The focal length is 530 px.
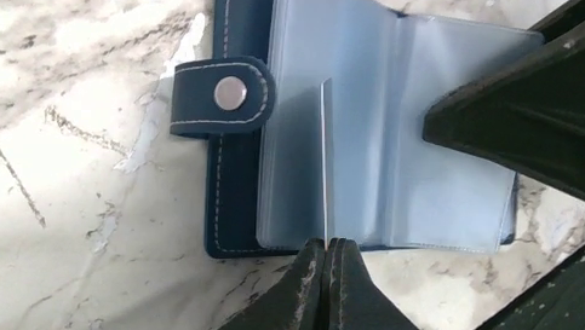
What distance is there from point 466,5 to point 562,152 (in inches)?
4.05

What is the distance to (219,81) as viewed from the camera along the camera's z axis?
0.506ft

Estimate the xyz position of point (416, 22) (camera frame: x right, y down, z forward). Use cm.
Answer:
(4.9, -5.7, 20.6)

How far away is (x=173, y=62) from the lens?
0.601 feet

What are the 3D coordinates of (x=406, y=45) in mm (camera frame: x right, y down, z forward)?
(46, -48, 207)

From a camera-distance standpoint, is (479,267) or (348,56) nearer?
(348,56)

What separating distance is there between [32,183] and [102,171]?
1.9cm

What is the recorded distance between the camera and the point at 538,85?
0.17 m

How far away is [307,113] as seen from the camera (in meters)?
0.18

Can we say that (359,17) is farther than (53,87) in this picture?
Yes

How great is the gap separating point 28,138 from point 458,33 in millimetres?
155

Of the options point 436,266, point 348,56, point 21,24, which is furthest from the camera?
point 436,266

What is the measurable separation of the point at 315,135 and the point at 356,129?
0.02m

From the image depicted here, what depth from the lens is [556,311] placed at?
11.09 inches

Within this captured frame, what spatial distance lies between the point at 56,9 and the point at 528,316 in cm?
25.8

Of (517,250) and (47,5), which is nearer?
(47,5)

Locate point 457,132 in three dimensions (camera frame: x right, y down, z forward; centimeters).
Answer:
(6.4, -1.3, 19.6)

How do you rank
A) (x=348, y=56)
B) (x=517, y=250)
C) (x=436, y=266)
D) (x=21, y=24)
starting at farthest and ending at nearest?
(x=517, y=250) → (x=436, y=266) → (x=348, y=56) → (x=21, y=24)

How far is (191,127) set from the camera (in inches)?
6.38

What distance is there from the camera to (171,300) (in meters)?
0.18

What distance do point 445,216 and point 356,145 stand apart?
55 millimetres

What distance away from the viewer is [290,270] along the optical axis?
0.11 meters

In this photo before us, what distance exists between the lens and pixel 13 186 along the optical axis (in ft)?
0.53
